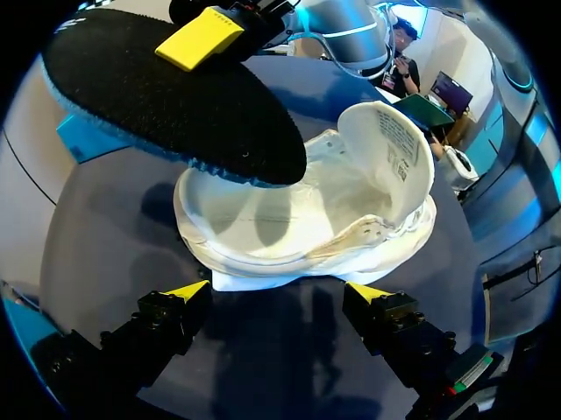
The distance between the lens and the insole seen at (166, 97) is 4.3 cm.
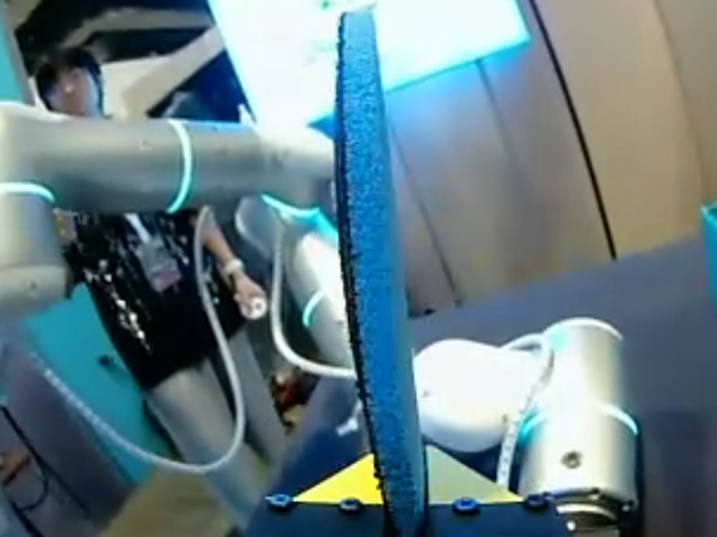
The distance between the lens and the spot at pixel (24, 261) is 33.4 cm.
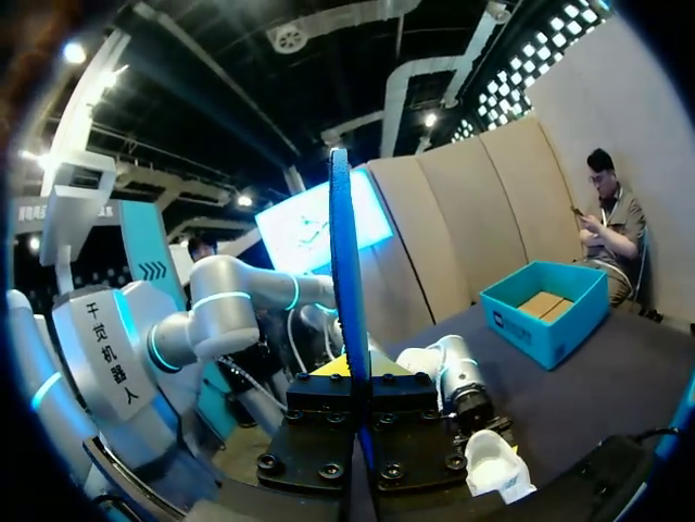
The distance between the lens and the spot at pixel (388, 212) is 194.6 cm.
